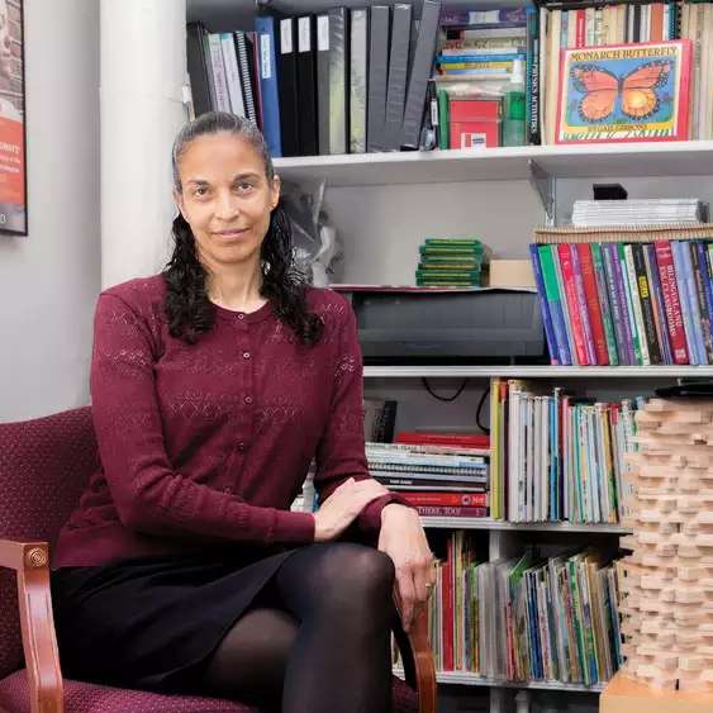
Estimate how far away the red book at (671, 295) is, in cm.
251.0
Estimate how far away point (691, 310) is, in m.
2.504
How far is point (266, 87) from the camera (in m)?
2.736
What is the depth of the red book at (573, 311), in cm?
255.5
